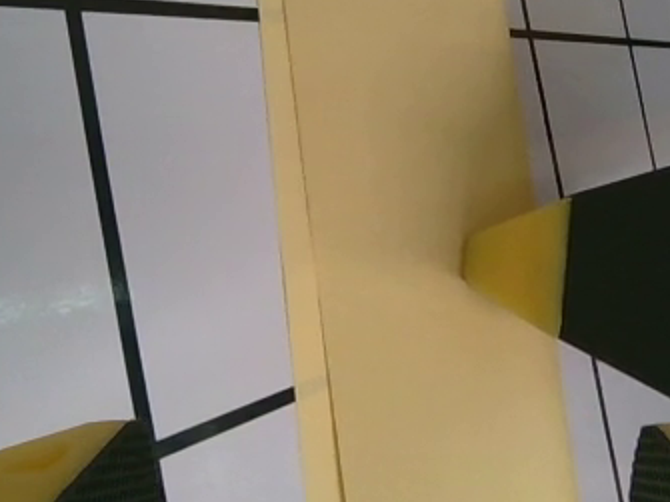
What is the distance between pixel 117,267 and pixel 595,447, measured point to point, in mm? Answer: 217 mm
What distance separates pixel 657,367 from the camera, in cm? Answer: 18.5 cm
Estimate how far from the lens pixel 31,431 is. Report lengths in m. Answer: 0.161 m
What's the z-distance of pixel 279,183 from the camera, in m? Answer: 0.211 m
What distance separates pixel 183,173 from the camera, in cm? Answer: 19.0 cm
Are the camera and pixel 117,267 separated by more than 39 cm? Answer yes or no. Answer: no
